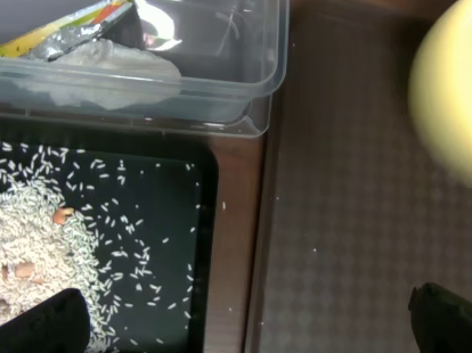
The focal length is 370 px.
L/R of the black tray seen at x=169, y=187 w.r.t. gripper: left
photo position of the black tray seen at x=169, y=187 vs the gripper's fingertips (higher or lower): higher
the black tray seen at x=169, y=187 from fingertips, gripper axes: left: 0.066 m / down: 0.076 m / forward: 0.207 m
